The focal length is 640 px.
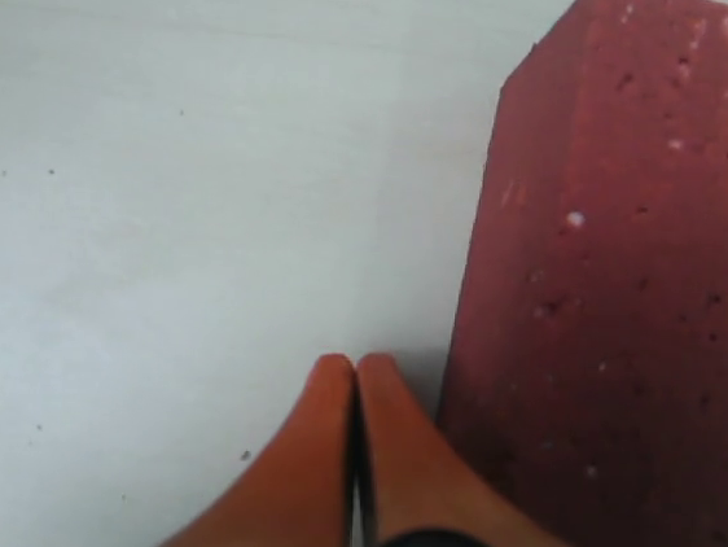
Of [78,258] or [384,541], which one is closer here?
[384,541]

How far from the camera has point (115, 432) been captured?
132 millimetres

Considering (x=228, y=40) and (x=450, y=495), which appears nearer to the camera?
(x=450, y=495)

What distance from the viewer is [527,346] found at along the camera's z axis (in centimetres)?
10.2

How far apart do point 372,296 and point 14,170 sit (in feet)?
0.268

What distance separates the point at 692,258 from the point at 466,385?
0.046m

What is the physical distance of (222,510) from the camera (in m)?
0.071

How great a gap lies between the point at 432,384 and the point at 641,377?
0.051m

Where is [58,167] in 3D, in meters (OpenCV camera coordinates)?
(-0.066, -0.023, 0.136)

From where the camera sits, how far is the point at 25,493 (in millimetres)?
129

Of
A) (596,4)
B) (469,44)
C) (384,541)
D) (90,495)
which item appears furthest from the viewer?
(469,44)

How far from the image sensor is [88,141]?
138 millimetres

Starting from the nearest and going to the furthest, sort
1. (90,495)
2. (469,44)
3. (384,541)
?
(384,541)
(90,495)
(469,44)

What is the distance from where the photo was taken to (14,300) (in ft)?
0.435

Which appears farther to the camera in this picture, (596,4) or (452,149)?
(452,149)

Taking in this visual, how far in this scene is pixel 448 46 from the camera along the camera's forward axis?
0.498 feet

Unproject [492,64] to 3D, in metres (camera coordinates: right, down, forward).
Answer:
(0.031, -0.051, 0.153)

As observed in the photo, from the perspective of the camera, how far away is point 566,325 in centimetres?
9.9

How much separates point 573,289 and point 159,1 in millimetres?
111

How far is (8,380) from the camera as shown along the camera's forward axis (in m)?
0.131

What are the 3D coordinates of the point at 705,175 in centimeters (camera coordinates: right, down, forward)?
(5.5, -1.6, 10.4)

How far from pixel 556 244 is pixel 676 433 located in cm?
3.3

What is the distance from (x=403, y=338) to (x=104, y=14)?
100 mm
